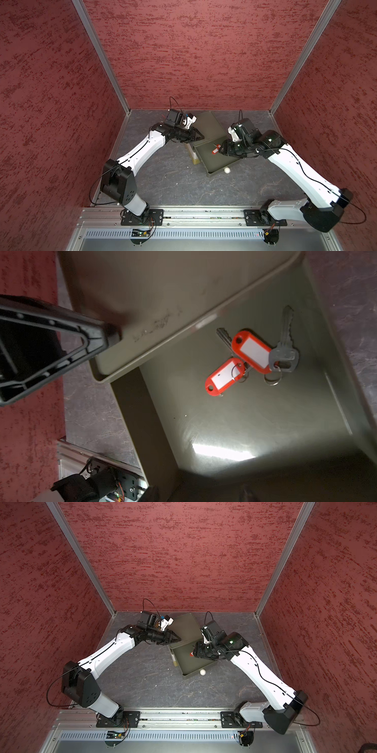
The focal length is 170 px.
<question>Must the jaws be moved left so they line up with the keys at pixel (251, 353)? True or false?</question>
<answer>false</answer>
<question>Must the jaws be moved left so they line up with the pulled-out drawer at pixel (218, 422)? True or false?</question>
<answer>false</answer>
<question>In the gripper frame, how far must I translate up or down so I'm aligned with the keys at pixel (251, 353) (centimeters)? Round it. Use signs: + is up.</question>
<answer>+5</answer>
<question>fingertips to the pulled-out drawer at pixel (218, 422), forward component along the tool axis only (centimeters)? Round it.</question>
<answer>10</answer>
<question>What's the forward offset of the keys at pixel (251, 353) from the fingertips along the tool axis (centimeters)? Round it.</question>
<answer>11</answer>
